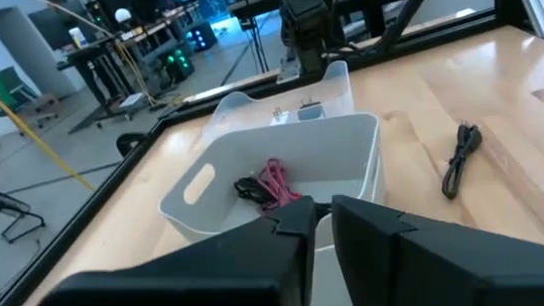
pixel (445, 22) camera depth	0.67m
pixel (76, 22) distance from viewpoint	4.13m
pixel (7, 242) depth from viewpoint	2.79m
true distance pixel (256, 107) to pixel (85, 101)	5.32m
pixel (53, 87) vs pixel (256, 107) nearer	pixel (256, 107)
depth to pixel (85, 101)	5.04m
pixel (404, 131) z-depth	0.42m
